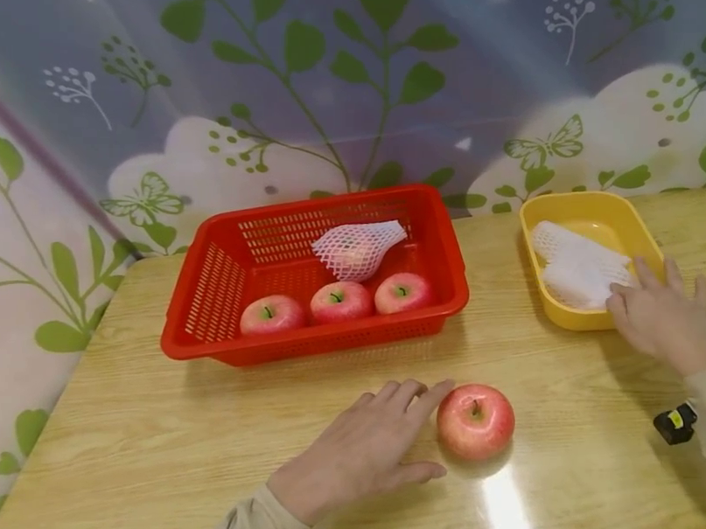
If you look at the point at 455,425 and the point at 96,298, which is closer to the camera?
the point at 455,425

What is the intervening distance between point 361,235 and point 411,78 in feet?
0.776

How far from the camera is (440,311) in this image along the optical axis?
48.7 centimetres

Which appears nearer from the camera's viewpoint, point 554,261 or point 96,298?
point 554,261

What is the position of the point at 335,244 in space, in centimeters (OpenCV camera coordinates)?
(-2.3, -3.1, 62.4)

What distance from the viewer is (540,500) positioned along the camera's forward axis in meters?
0.403

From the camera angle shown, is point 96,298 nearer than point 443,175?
No

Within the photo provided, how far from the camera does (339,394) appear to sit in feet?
1.798

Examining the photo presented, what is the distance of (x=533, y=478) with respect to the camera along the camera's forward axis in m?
0.418

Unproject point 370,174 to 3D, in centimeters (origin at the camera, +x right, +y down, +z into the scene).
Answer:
(2.7, -15.0, 66.6)

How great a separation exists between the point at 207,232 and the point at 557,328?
0.498m

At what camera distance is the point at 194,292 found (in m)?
0.594

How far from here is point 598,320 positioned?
468 mm

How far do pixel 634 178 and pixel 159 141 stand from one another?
71.9 centimetres

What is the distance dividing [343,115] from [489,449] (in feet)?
1.556

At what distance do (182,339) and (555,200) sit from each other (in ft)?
1.735

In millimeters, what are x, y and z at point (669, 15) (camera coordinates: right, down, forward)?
(359, -318, 448)

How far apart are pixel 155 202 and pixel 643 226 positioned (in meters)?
0.720

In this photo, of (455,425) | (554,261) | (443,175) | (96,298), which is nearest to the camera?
(455,425)

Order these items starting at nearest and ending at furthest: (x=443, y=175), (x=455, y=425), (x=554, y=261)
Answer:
(x=455, y=425), (x=554, y=261), (x=443, y=175)

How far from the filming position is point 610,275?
0.528 metres

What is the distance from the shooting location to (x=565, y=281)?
50.3 cm

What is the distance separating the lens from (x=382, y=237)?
62.4cm
